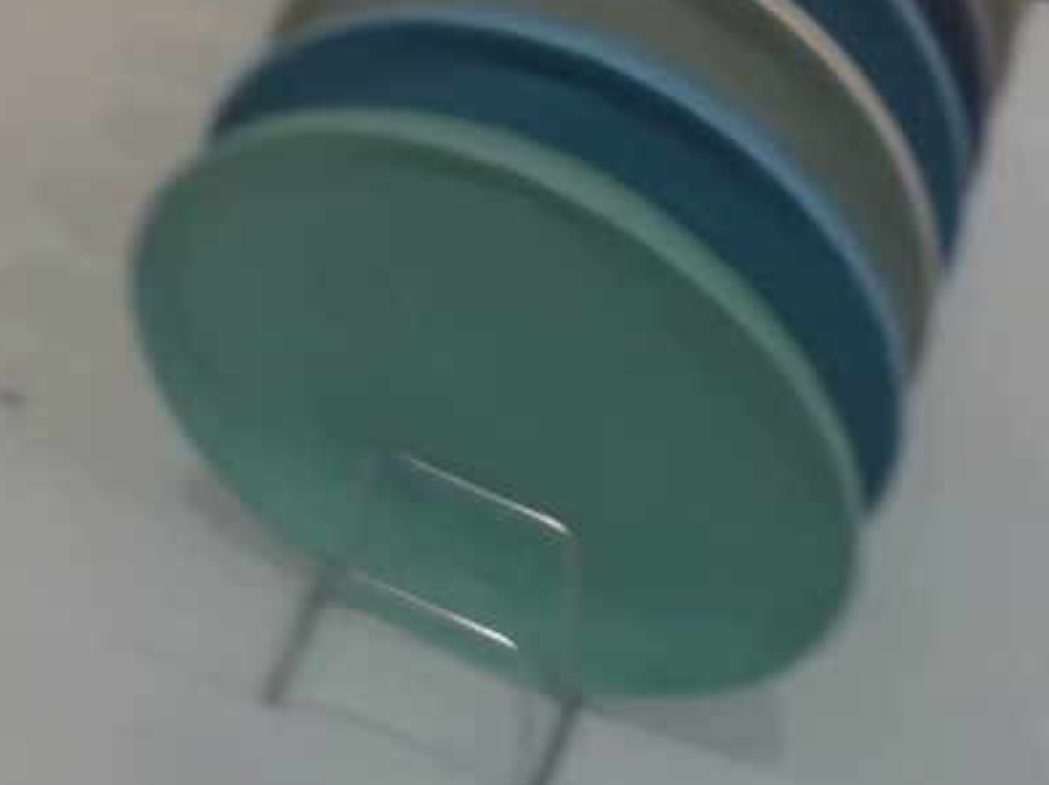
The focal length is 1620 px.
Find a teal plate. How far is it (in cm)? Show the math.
Location: (364, 284)
Edge pixels: (154, 213), (853, 563)
Size in the image = sqrt((853 - 154)**2 + (563 - 213)**2) = 782 px
Actual size ~ 18.9 cm
Distance from the camera = focal length * actual size / size in the image = 1620 * 18.9 / 782 = 39.2 cm
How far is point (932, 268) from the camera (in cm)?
42.0
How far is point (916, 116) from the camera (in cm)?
40.8
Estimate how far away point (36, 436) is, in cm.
52.2
